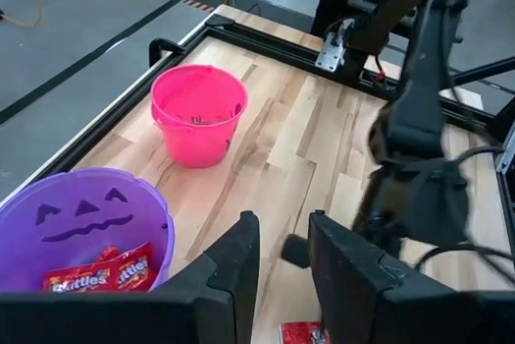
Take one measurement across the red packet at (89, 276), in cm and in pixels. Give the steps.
Real size ≈ 8.2 cm
Edges: (45, 279), (119, 275)
Size in the image = sqrt((119 - 45)^2 + (279 - 275)^2) = 74 px
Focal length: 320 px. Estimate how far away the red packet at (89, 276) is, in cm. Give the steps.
Distance from the camera = focal length * real size / size in the image = 320 * 8.2 / 74 = 35.5 cm
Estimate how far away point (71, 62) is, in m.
1.96
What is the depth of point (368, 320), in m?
0.06
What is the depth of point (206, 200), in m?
0.50
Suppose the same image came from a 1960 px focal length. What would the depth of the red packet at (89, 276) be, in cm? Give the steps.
Distance from the camera = focal length * real size / size in the image = 1960 * 8.2 / 74 = 217.2 cm
